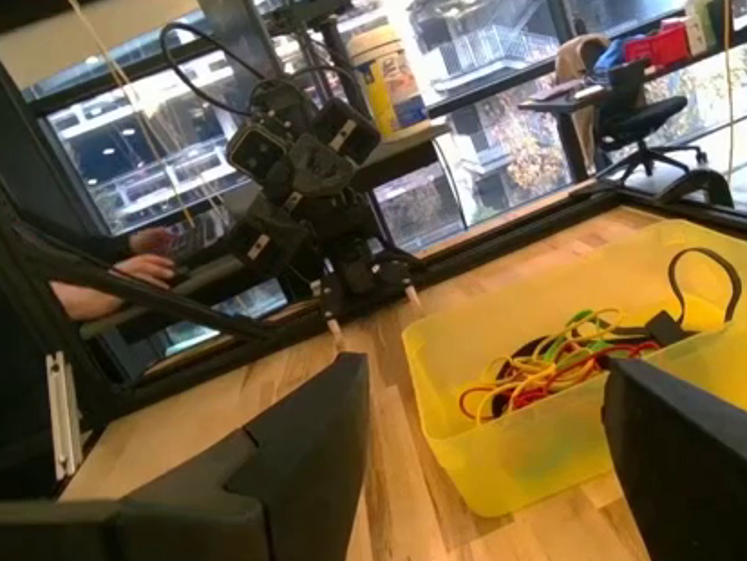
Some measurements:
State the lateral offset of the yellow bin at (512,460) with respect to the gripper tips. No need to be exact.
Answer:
31 mm to the right
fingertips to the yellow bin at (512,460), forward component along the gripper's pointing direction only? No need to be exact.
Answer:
175 mm
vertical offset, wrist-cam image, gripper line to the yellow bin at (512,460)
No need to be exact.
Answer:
158 mm down
